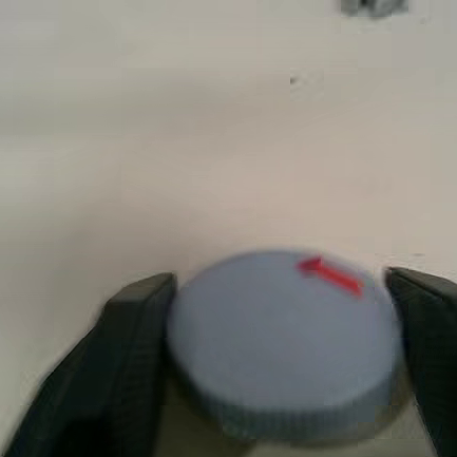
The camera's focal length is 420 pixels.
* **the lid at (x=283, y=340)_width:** 4.6 cm
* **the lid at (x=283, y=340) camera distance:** 7.9 cm
